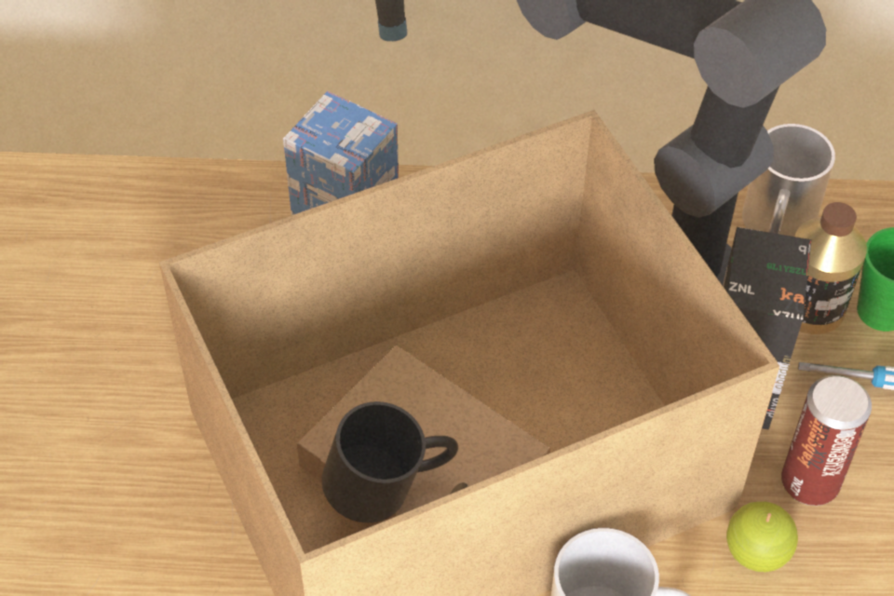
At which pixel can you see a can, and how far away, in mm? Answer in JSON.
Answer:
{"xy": [825, 440], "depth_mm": 1350}

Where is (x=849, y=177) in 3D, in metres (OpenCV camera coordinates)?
(0.525, -0.157, 2.123)

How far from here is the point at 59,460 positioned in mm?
1459

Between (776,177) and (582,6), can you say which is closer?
(582,6)

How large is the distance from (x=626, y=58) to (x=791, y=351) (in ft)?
2.215

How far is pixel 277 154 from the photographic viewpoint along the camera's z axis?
212.7cm

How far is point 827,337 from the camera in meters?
1.547

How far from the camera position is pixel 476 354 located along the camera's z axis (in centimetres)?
152.9

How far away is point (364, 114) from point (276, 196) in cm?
23.1

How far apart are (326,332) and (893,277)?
0.545m

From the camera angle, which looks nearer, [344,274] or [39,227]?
[344,274]

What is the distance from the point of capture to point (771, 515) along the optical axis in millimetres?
1369

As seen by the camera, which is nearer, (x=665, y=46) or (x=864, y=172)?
(x=665, y=46)

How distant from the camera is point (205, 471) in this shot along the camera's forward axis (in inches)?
57.22

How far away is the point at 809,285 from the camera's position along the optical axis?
4.910ft

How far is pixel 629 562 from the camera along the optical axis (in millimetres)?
1332

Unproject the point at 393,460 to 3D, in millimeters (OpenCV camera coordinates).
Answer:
(-46, 140, 1402)

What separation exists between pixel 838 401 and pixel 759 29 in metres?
0.315
